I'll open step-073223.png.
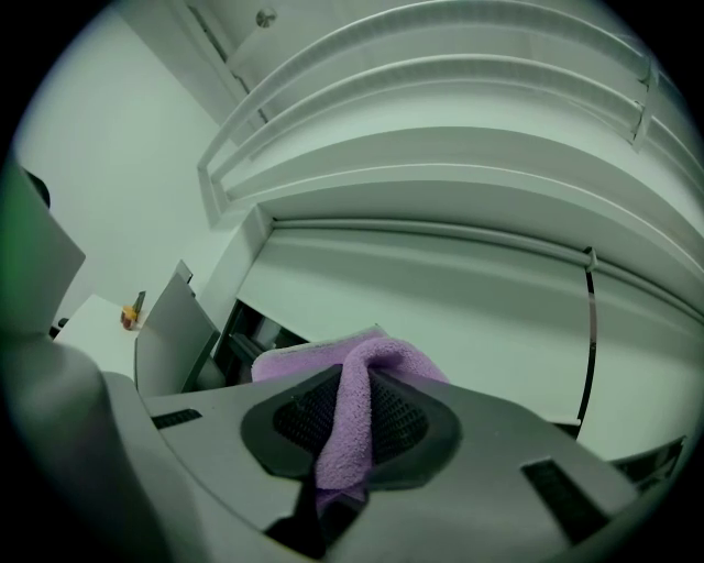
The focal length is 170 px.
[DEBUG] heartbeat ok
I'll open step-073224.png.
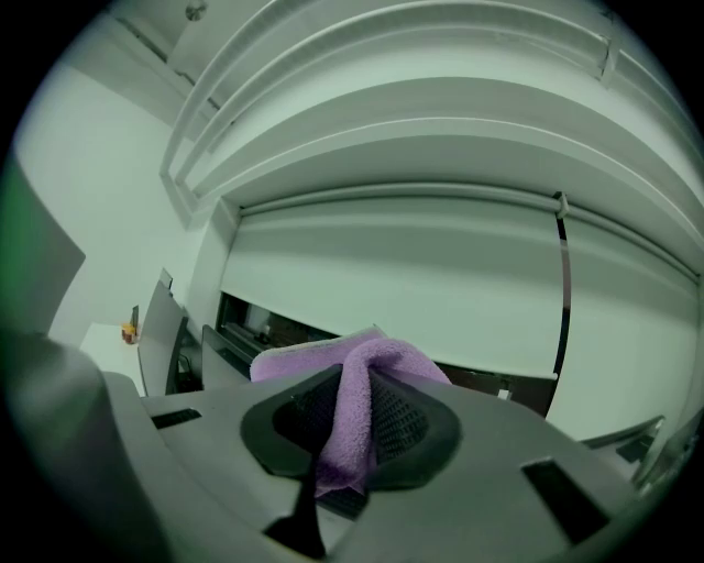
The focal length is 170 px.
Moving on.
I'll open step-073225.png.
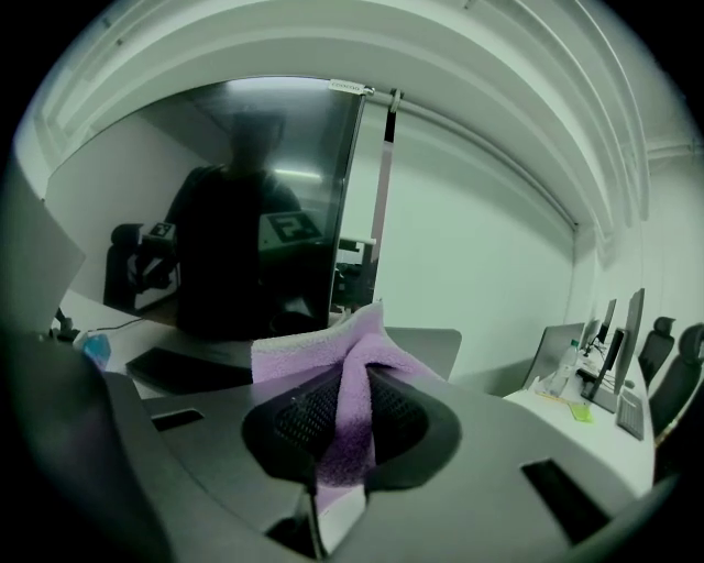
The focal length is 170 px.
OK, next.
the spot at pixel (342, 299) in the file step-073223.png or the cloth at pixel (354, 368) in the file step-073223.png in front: the cloth at pixel (354, 368) in the file step-073223.png
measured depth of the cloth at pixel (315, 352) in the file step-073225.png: 0.102 m
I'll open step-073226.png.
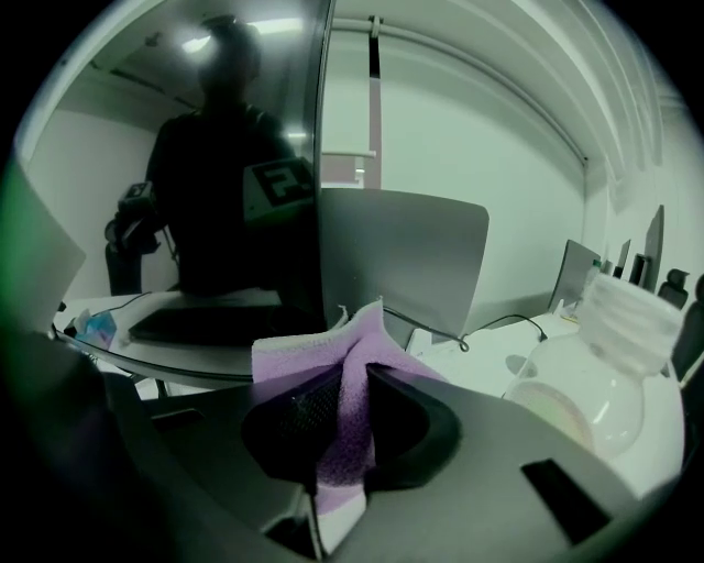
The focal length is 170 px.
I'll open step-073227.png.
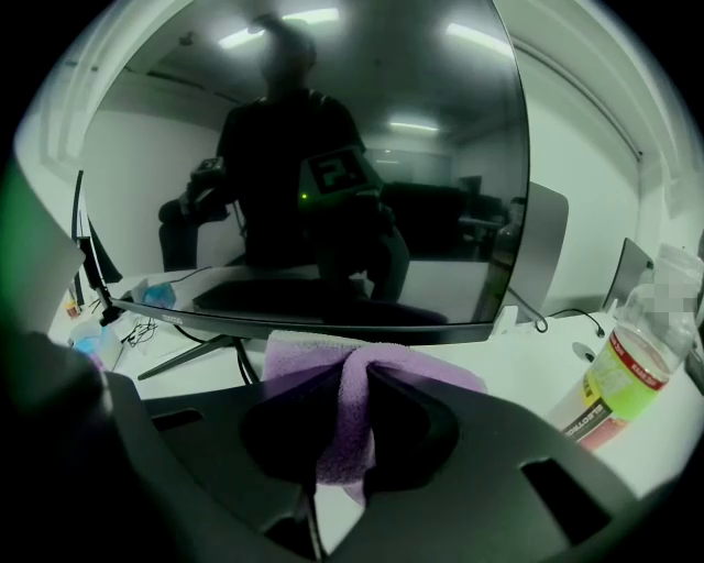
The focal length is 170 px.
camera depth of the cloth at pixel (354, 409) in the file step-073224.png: 0.090 m
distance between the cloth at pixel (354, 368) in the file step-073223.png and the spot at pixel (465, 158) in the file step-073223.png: 0.804 m
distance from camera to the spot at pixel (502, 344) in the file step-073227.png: 0.246 m
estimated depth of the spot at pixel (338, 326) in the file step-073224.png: 0.602 m
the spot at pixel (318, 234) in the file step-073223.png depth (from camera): 0.927 m
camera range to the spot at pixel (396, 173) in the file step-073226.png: 0.430 m
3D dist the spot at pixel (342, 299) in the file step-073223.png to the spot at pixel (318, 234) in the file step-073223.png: 0.456 m
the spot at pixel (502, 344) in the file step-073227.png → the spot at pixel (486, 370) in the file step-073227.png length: 0.084 m
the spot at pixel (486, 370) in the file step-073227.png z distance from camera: 0.206 m
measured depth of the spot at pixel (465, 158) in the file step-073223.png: 0.494 m
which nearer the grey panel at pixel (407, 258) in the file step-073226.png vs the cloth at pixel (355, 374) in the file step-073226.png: the cloth
